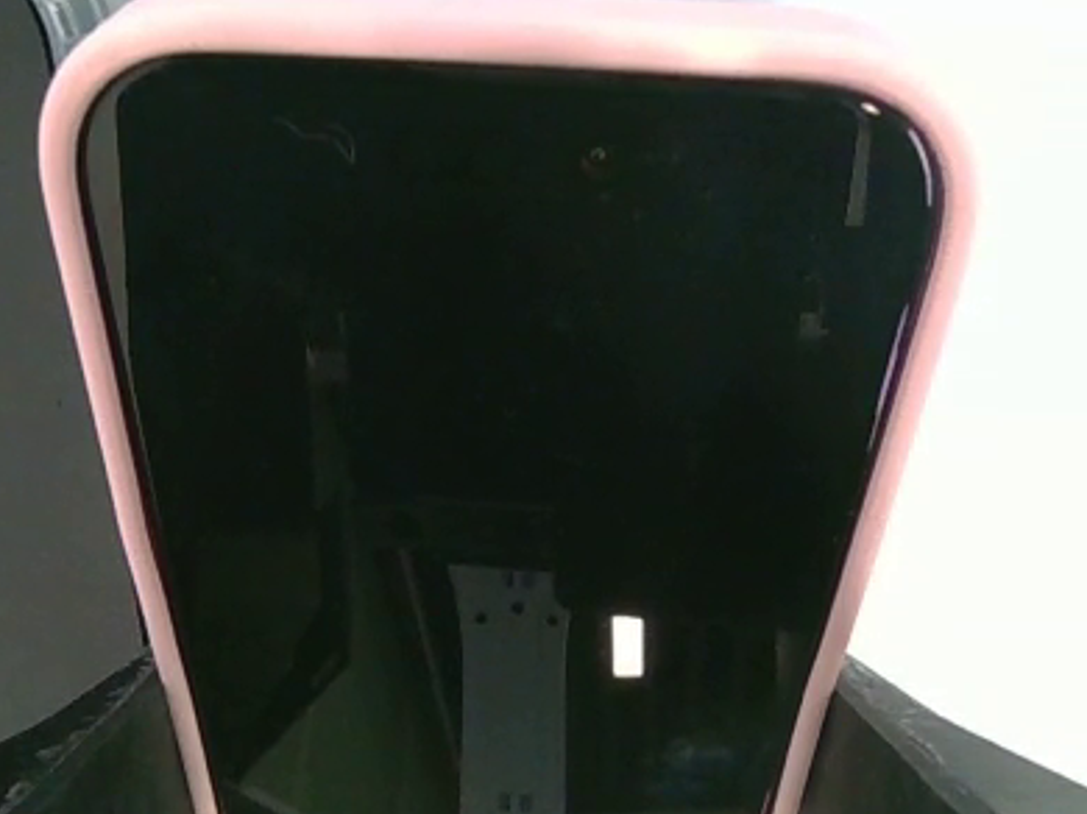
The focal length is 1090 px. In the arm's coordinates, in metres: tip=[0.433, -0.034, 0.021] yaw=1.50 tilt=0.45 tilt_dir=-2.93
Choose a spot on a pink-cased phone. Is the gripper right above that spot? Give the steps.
Pink-cased phone: pixel (391, 23)
Going straight down, the gripper lands at: (503, 642)
Offset right in the image ≈ 0.000 m
Offset up in the image ≈ 0.079 m
Image right, in the arm's axes = (cos(yaw), sin(yaw)) = (cos(1.50), sin(1.50)) = (0.071, 0.997)
Image up, in the arm's axes = (-sin(yaw), cos(yaw)) = (-0.997, 0.071)
Move = offset right · image right + offset up · image up = 0.000 · (0.071, 0.997) + 0.079 · (-0.997, 0.071) = (-0.079, 0.006) m
New position = tip + move = (0.433, -0.034) + (-0.079, 0.006) = (0.354, -0.028) m
Distance to move = √((-0.079)² + 0.006²) = 0.079 m
Lined up (within 0.02 m)? 0.079 ≥ 0.02, so no
